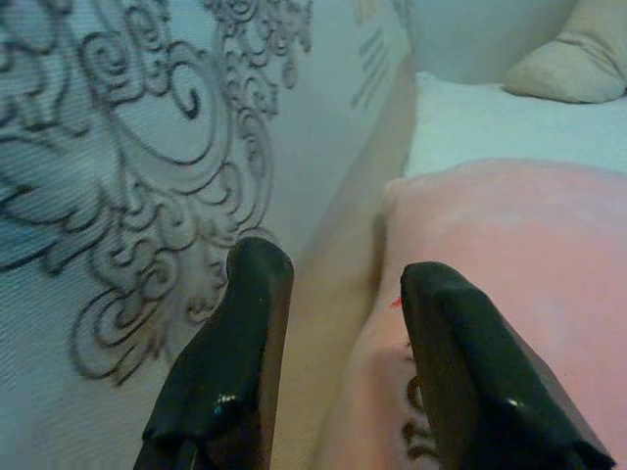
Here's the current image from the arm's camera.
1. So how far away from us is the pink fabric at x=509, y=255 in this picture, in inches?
Measured from the camera, the pink fabric at x=509, y=255 is 6.3 in away.
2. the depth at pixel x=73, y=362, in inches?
Pixel x=73, y=362 sits 4.1 in from the camera.
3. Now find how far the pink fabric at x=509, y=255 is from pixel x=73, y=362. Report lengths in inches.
The Euclidean distance from pixel x=73, y=362 to the pink fabric at x=509, y=255 measures 6.0 in.
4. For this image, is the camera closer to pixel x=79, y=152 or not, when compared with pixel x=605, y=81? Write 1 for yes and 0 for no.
1
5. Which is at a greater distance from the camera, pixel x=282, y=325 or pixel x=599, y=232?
Of the two, pixel x=282, y=325 and pixel x=599, y=232, the farther is pixel x=599, y=232.
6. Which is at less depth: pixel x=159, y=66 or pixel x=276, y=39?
Between pixel x=159, y=66 and pixel x=276, y=39, the one more in the foreground is pixel x=159, y=66.
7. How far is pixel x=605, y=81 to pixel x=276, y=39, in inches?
As the crow flies, pixel x=605, y=81 to pixel x=276, y=39 is 35.9 in.
